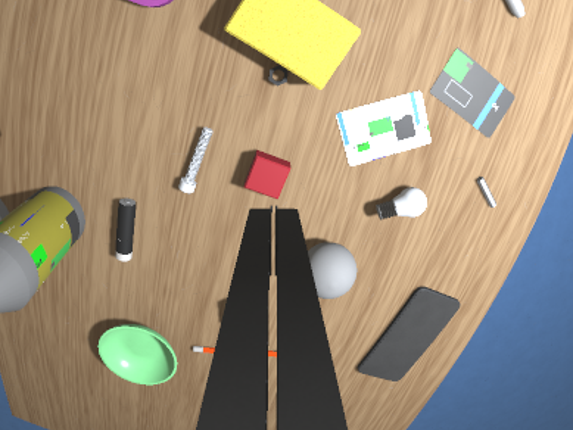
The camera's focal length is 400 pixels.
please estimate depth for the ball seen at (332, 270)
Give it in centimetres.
It's 37.0 centimetres away.
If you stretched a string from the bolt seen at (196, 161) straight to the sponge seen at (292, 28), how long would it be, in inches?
Somewhere around 5.8 inches.
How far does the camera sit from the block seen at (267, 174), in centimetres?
Approximately 36.1 centimetres.
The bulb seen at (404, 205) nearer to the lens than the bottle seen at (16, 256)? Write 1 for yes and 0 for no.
0
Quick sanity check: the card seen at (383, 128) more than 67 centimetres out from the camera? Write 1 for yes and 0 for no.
0
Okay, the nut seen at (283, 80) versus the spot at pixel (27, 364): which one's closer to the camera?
It's the nut seen at (283, 80).
